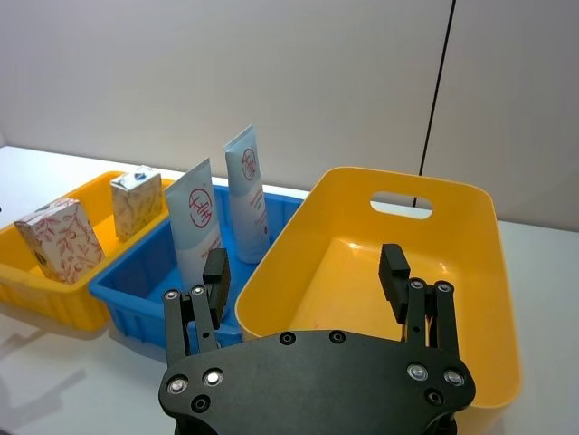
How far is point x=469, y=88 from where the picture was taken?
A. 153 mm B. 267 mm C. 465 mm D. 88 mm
C
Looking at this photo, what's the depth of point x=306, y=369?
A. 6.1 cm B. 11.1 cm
B
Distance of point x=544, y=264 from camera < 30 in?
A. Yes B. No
A
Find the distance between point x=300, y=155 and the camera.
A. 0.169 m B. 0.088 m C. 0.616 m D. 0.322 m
C
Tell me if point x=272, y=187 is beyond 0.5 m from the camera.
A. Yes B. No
A
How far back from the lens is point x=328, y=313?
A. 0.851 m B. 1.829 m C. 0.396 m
C
